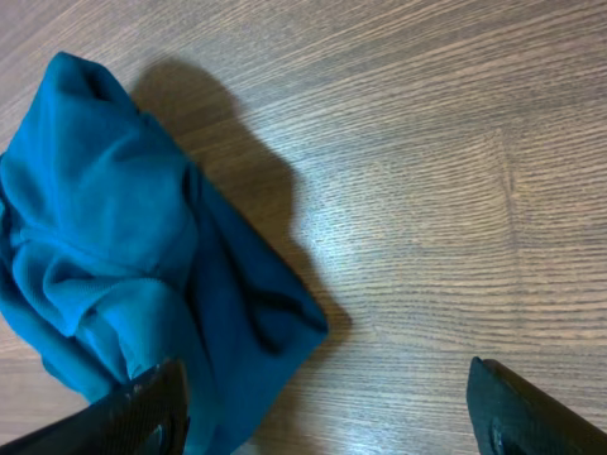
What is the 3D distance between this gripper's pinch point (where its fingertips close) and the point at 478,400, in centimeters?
3.2

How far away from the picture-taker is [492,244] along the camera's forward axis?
0.184 metres

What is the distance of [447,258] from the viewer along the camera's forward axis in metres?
0.196

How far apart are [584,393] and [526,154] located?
10.8cm

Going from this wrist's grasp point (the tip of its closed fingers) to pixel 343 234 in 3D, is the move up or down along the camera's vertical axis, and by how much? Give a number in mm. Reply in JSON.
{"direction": "up", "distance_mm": 31}

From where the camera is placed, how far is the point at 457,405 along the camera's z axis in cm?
19.9

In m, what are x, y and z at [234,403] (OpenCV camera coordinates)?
(-0.037, 0.096, 0.226)

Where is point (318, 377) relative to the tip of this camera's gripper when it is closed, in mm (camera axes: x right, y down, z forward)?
(1, 54, 148)

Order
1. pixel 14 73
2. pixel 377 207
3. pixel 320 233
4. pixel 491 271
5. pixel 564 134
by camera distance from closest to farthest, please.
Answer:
pixel 564 134, pixel 491 271, pixel 377 207, pixel 320 233, pixel 14 73

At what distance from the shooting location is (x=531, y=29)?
0.168 m

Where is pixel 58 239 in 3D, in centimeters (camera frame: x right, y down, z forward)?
(-13.5, 0.7, 23.8)

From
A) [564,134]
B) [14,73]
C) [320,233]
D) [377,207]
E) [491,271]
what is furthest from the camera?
[14,73]

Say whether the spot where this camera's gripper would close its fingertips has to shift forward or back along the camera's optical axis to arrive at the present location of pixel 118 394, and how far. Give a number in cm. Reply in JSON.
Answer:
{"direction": "back", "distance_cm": 2.1}

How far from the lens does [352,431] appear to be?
0.233 meters

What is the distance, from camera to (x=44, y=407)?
16.52 inches

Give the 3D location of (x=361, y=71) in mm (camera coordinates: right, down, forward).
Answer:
(31, -82, 213)

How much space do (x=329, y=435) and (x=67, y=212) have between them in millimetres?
192

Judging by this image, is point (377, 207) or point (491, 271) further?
point (377, 207)

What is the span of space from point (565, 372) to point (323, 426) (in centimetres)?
13.8

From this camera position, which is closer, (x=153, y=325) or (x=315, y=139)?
(x=153, y=325)

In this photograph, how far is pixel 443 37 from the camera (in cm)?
18.9

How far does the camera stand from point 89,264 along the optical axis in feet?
0.745

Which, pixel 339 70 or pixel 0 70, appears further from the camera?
pixel 0 70

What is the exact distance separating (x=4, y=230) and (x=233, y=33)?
0.189 meters

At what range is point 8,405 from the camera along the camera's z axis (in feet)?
1.510

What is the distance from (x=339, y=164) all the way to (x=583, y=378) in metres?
0.153

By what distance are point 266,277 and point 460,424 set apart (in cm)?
12.9
